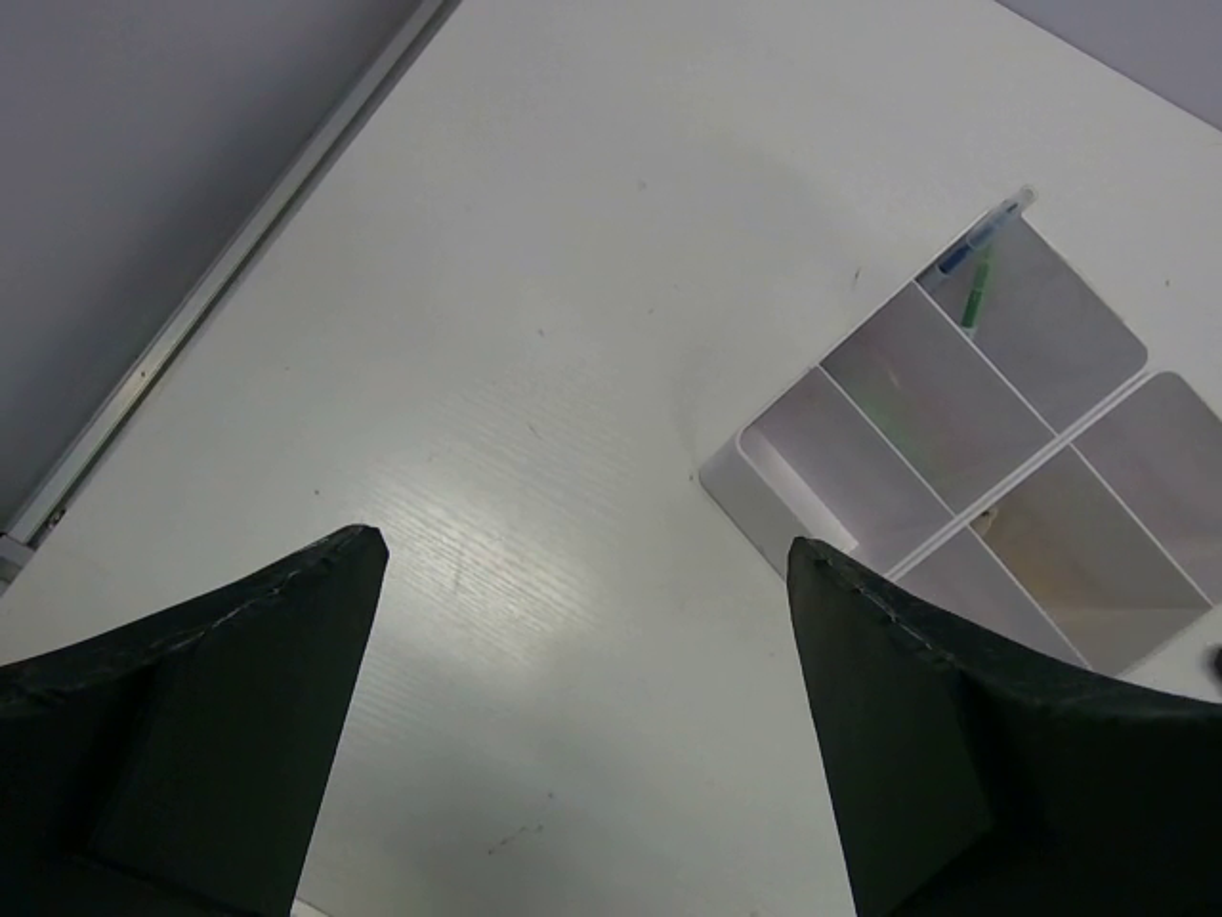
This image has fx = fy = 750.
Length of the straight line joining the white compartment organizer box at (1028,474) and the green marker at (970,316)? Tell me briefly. Straight line: 8.3 cm.
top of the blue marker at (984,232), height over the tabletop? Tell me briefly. It reaches 15.1 cm.
